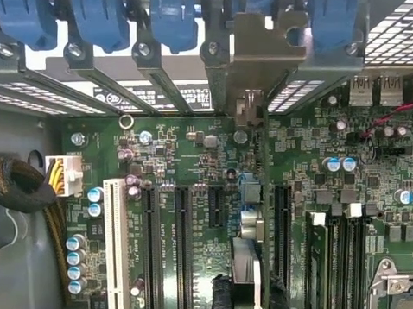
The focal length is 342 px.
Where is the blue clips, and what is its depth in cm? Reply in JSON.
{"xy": [98, 12], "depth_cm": 8.5}
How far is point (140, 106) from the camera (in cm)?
18.1
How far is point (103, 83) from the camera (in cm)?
12.2
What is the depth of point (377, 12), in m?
0.108
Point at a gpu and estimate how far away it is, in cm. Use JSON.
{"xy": [246, 275], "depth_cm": 13.5}
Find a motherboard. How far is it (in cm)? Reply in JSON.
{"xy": [211, 154], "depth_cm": 21.1}
